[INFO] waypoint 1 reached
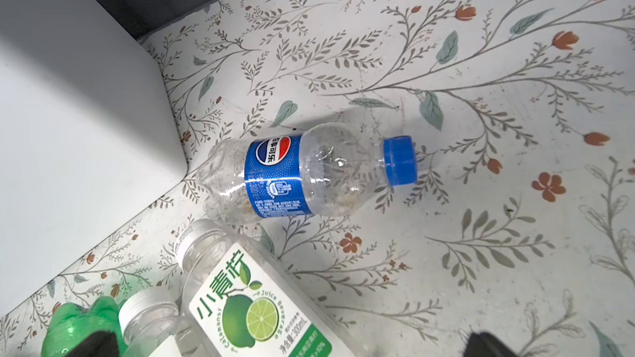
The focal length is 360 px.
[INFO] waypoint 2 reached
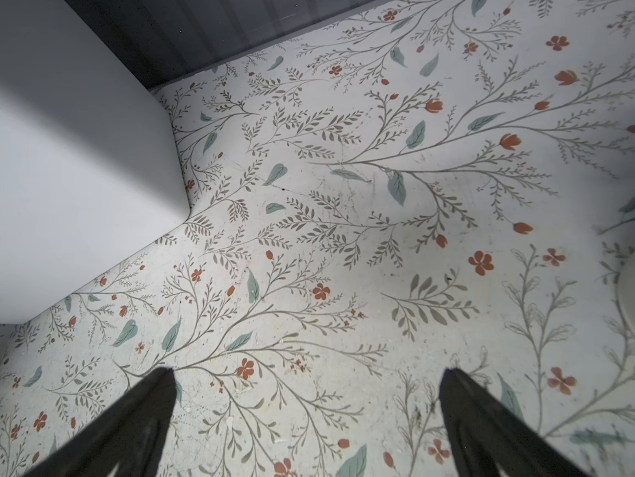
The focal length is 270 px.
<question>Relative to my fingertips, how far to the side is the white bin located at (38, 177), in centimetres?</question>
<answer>It's 20.0 centimetres left.</answer>
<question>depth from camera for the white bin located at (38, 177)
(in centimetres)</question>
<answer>Close to 20.6 centimetres.</answer>
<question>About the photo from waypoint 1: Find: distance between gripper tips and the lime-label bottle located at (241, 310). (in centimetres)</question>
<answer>Close to 14.1 centimetres.</answer>
